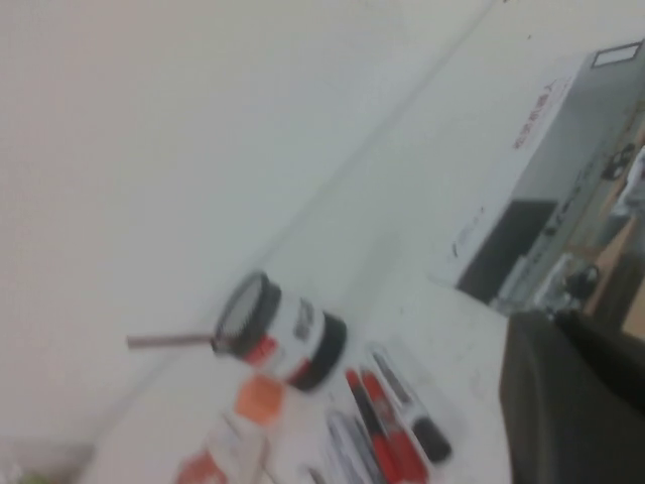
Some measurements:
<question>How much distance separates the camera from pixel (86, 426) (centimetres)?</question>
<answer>125.5 cm</answer>
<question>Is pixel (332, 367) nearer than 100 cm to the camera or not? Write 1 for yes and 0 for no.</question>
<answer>1</answer>
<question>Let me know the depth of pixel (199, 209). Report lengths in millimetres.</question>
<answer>893 mm</answer>
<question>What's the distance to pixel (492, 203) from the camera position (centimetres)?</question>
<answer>49.3 cm</answer>
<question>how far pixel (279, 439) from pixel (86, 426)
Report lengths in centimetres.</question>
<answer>80.6 cm</answer>
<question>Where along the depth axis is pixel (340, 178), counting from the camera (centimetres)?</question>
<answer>84.8 cm</answer>
